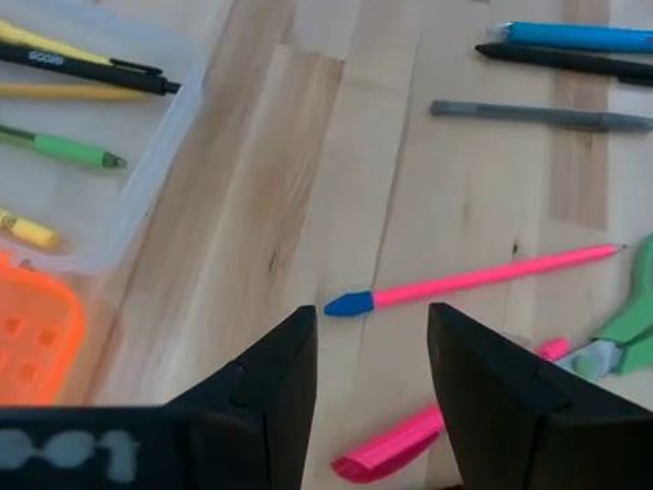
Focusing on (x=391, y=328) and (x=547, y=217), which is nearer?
(x=391, y=328)

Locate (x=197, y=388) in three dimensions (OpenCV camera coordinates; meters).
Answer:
(-0.019, 0.021, 0.066)

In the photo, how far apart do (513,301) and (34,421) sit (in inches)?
9.45

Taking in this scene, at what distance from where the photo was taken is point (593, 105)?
0.288 metres

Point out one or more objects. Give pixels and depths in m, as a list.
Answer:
- pink pens (471, 278): 0.236 m

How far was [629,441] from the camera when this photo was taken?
0.042 metres

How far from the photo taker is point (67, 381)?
0.204 m

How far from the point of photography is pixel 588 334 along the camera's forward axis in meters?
0.237

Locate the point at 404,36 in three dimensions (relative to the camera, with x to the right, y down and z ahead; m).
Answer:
(0.052, -0.138, 0.290)

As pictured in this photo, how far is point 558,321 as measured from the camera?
0.778 feet

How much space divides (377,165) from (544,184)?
4.09 inches

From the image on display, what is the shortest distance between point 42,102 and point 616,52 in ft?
1.214

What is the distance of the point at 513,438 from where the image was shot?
65 millimetres

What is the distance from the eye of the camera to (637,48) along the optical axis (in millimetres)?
298

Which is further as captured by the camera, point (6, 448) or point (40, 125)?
point (40, 125)

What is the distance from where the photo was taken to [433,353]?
3.90 inches

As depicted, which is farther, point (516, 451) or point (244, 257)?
point (244, 257)

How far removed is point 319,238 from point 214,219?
0.186 feet
